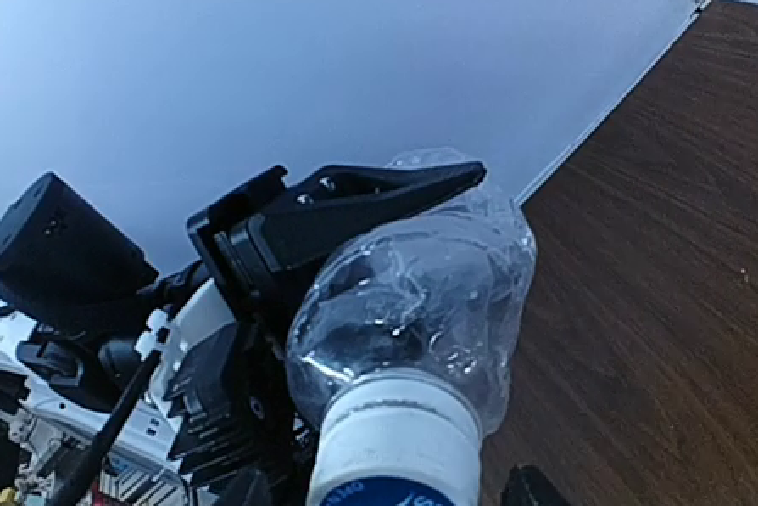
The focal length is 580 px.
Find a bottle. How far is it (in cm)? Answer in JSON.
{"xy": [406, 328], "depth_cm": 13.2}
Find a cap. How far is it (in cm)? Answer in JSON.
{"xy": [394, 486], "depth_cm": 8.3}
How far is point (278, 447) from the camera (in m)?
0.15
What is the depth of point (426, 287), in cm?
14.1
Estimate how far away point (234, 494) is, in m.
0.08
